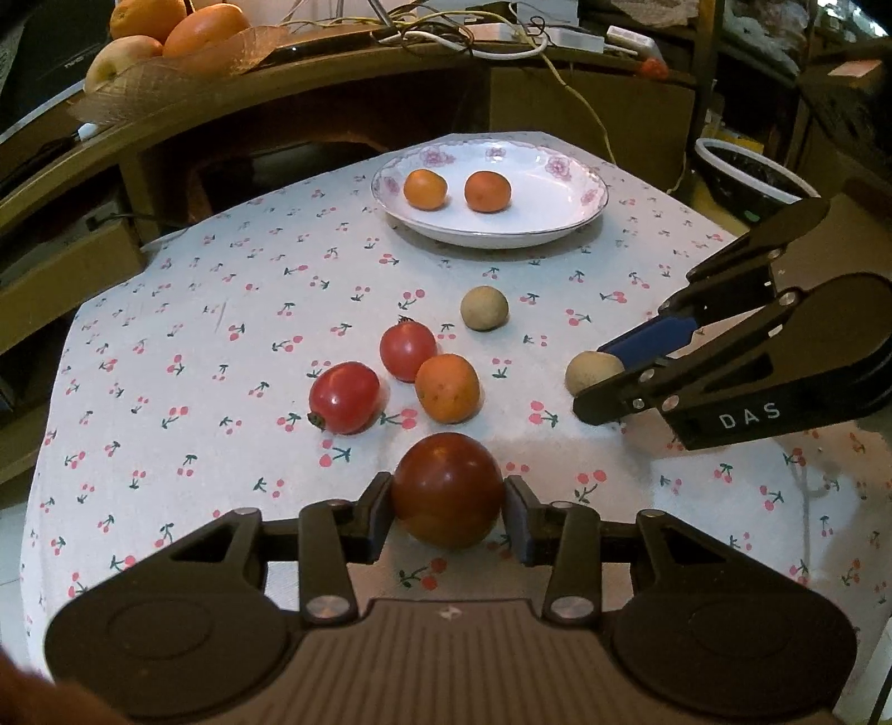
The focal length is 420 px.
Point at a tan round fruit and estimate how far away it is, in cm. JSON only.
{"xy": [485, 308], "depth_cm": 22.2}
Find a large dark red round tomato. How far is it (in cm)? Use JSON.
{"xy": [447, 489], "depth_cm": 12.9}
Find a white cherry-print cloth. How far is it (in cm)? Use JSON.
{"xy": [184, 312], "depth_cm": 25.1}
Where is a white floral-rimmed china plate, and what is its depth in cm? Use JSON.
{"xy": [563, 178], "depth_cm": 32.0}
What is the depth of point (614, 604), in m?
0.134
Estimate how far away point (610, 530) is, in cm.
9.3
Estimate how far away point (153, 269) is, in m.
0.299
